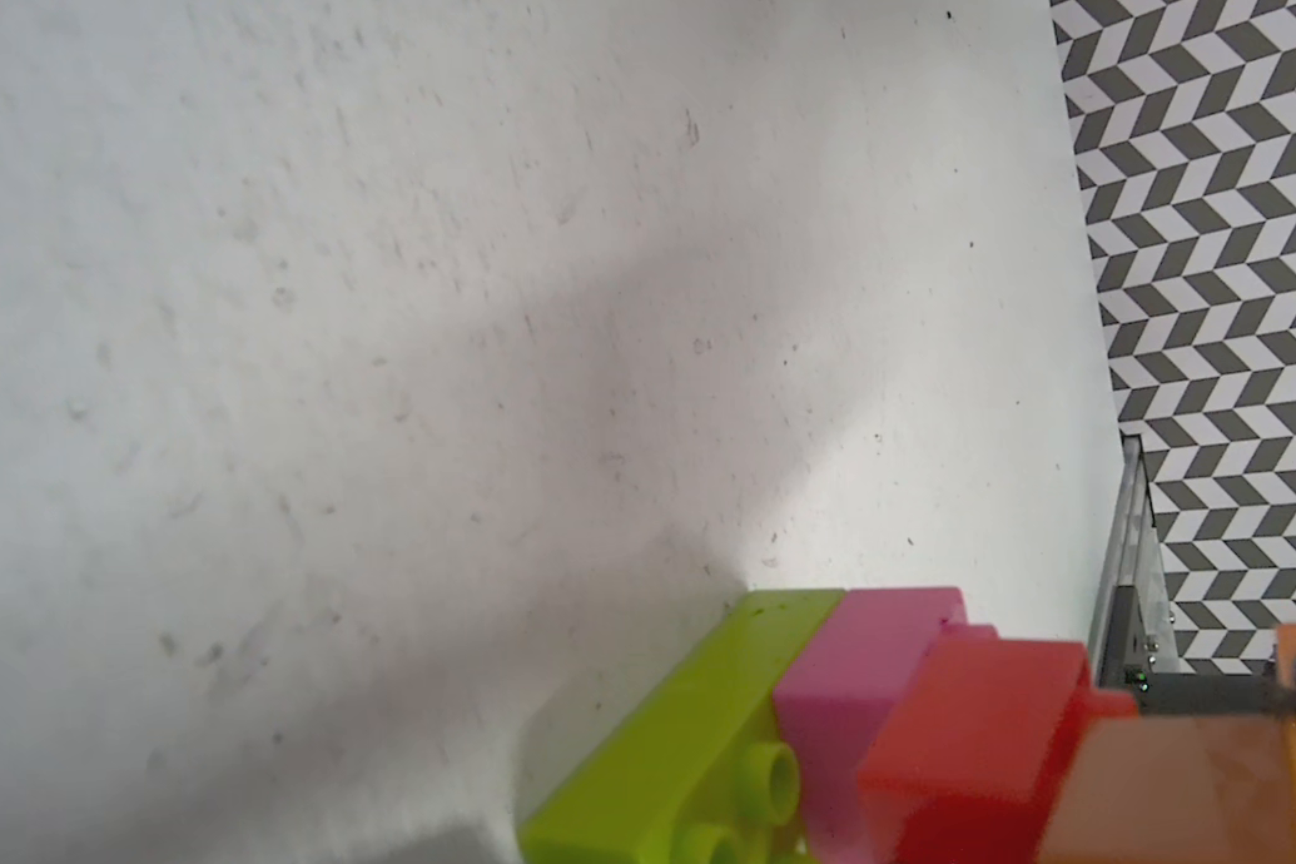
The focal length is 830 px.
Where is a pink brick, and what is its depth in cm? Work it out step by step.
Location: (833, 699)
Edge pixels: (807, 838), (891, 590)
Apparent size = √((891 − 807)² + (838 − 590)²) = 262 px
Real size ≈ 3.8 cm
Depth = focal length × real size ÷ apparent size = 830 × 3.8 ÷ 262 = 12.0 cm
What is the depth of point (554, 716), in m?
0.11
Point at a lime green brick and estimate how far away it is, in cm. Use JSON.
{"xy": [666, 855], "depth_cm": 9.5}
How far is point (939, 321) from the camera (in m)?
0.26
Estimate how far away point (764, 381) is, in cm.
16.2
